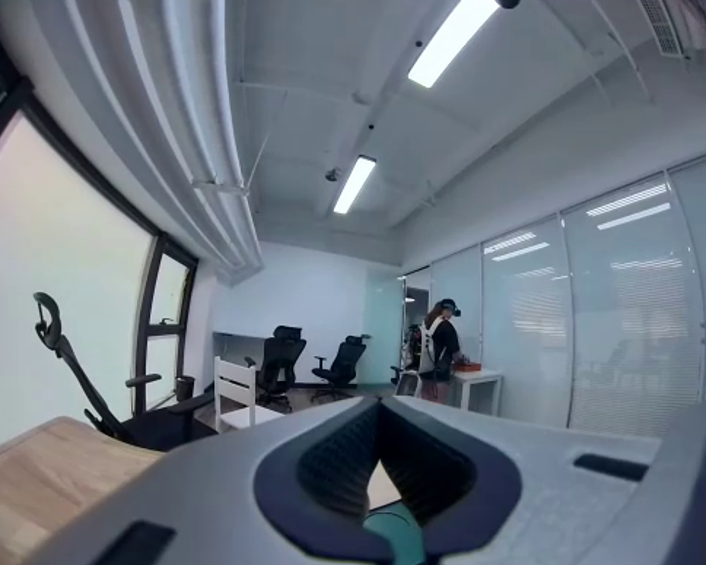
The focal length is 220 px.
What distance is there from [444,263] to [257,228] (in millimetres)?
3244

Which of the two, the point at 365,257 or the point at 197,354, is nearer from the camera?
the point at 197,354

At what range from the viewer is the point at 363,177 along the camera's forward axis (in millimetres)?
2331

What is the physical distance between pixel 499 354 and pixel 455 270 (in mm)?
1364

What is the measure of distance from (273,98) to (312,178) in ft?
4.569

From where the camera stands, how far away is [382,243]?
14.599ft

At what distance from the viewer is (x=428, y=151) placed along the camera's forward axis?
2.504m

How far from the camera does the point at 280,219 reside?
12.790 feet

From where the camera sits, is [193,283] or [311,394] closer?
[193,283]

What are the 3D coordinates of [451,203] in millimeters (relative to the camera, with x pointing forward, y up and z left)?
(3210, 1290, -1556)

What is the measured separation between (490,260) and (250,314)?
12.009 ft

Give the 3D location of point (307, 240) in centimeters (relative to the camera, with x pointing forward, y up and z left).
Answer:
(397.8, 77.3, 84.3)

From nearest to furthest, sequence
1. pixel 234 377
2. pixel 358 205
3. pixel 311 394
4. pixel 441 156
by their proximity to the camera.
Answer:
pixel 234 377 → pixel 441 156 → pixel 311 394 → pixel 358 205

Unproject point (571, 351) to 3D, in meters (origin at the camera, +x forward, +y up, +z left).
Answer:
(1.353, -0.604, -1.933)

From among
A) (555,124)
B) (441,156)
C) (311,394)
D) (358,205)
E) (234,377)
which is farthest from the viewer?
(358,205)

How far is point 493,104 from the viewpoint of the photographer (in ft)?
5.462

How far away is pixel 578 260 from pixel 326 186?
3.360 meters

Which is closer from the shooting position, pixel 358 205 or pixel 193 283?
pixel 193 283

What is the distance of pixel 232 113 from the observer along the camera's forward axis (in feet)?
5.422

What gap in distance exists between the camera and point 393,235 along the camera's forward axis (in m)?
4.551

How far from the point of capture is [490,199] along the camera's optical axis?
2466 millimetres

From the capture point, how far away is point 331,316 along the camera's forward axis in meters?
3.886

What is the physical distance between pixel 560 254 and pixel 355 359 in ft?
10.278
